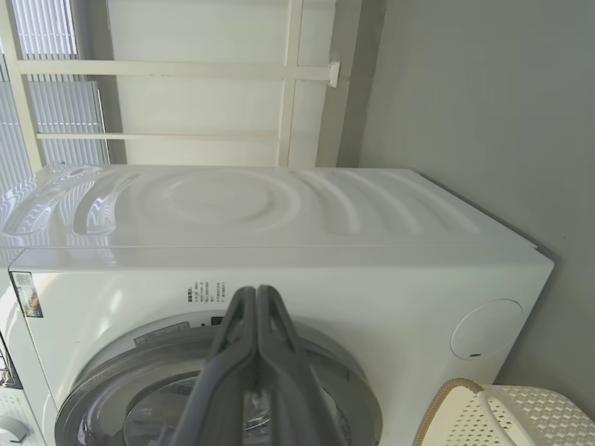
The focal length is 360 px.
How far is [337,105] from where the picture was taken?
1134 millimetres

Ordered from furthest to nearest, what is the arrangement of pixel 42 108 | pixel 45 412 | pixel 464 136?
pixel 42 108 > pixel 464 136 > pixel 45 412

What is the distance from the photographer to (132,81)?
1.02 metres

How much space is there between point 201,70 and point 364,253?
0.83 metres

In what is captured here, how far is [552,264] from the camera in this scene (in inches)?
19.07

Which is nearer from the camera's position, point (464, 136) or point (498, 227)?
point (498, 227)

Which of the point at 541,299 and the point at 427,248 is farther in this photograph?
the point at 541,299

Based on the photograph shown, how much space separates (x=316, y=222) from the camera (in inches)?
19.92

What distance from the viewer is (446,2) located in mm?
752

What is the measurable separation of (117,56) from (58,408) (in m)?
0.94

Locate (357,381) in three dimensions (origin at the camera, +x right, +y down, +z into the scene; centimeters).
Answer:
(7.4, 19.7, 45.1)

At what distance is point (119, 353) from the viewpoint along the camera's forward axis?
39.8cm

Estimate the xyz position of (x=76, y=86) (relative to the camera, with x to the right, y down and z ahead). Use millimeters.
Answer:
(-644, -403, 980)

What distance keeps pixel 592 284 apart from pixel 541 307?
84mm

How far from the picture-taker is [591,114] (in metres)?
0.47

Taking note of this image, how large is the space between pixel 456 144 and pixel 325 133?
0.55 m

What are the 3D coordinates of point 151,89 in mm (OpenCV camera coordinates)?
(-437, -402, 1042)

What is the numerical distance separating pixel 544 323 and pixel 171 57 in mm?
1060

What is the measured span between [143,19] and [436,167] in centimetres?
86.2

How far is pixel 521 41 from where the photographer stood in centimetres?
57.3

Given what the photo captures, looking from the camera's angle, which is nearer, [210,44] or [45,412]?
[45,412]

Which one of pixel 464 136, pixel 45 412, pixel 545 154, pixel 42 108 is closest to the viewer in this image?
pixel 45 412

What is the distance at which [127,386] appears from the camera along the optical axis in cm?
41.5
